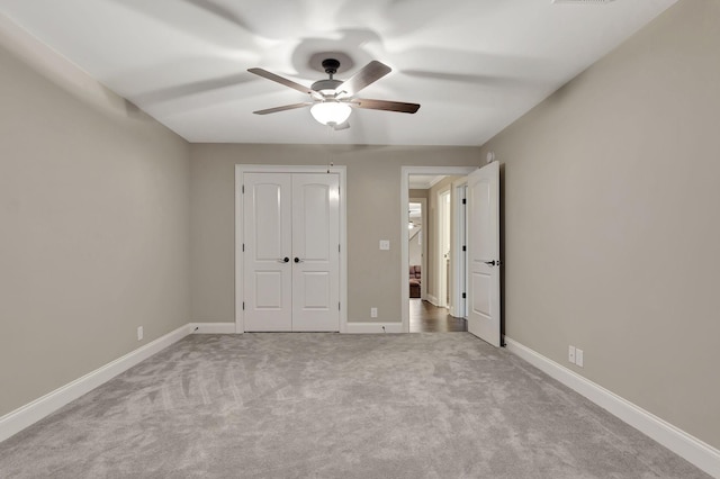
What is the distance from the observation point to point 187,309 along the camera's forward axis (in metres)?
4.84

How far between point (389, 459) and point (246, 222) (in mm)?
3667

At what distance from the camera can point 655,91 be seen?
2.26 metres

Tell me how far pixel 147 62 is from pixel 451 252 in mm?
5104

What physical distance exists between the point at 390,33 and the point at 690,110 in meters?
1.73

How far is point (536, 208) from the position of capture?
3.65 meters

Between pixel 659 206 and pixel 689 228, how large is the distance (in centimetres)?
23

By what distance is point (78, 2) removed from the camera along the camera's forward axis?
209cm

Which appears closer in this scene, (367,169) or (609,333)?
(609,333)

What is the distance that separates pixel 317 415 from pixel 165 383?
4.70 feet

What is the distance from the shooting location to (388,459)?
202 centimetres

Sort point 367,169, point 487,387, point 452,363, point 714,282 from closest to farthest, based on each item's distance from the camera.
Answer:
point 714,282 < point 487,387 < point 452,363 < point 367,169

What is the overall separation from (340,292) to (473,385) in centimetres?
231

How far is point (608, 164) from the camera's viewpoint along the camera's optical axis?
2.66m

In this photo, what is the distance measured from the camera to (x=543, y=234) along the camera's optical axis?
3.51 metres

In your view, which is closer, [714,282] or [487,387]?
[714,282]

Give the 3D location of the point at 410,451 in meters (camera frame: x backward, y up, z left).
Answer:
(-2.09, -1.17, -0.28)

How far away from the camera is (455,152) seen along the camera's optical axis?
512cm

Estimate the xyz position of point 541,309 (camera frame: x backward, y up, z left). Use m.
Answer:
(-3.54, -0.66, -1.69)

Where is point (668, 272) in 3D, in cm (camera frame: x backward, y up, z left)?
(-215, -19, -175)

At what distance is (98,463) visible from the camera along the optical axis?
1976 millimetres

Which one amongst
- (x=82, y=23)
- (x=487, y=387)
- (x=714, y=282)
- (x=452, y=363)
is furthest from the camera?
(x=452, y=363)

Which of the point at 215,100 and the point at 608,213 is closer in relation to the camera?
the point at 608,213
